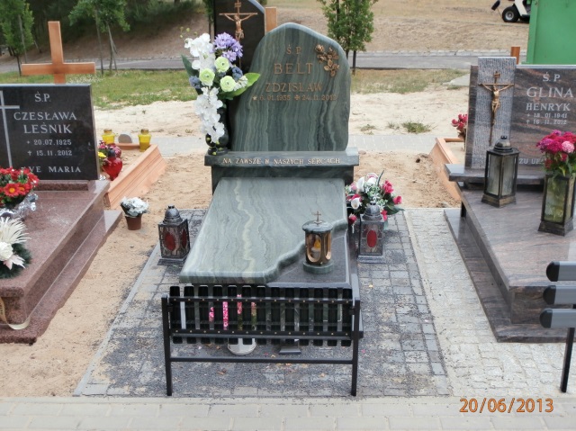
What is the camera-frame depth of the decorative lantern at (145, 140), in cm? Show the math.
Edge pixels: (143, 128), (143, 151)
Real span parallel to the image plane ~ 18.4 cm
Span in the image = 151 - 128 = 23 px
Focal length ~ 780 px
Distance from the camera = focal length * real span / span in the image = 780 * 18.4 / 23 = 624.0 cm
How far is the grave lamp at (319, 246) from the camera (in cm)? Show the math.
Edge pixels: (317, 211), (317, 273)
Real span parallel to the image plane ~ 29.4 cm
Span in the image = 273 - 211 = 62 px
Distance from the camera = focal length * real span / span in the image = 780 * 29.4 / 62 = 369.9 cm
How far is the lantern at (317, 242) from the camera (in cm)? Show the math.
Edge pixels: (317, 211), (317, 274)
Real span parallel to the image plane ~ 29.5 cm
Span in the image = 274 - 211 = 63 px
Distance from the camera = focal length * real span / span in the image = 780 * 29.5 / 63 = 365.2 cm
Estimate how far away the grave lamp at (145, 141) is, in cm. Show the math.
Edge pixels: (142, 128), (145, 150)
Real span parallel to the image plane ~ 17.9 cm
Span in the image = sqrt((145 - 142)**2 + (150 - 128)**2) = 22 px
Distance from the camera = focal length * real span / span in the image = 780 * 17.9 / 22 = 634.6 cm
